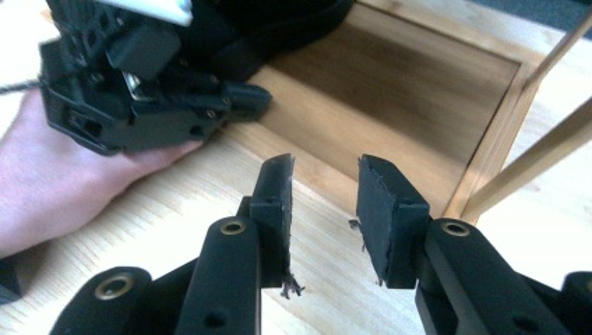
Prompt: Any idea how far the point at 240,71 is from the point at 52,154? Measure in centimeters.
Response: 14.8 cm

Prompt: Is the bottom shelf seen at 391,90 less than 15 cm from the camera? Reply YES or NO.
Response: NO

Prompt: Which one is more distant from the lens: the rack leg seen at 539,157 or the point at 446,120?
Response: the point at 446,120

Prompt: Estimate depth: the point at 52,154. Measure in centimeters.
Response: 16.4 cm

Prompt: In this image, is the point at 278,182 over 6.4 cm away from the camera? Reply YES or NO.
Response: YES

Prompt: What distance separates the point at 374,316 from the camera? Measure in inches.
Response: 7.2 in

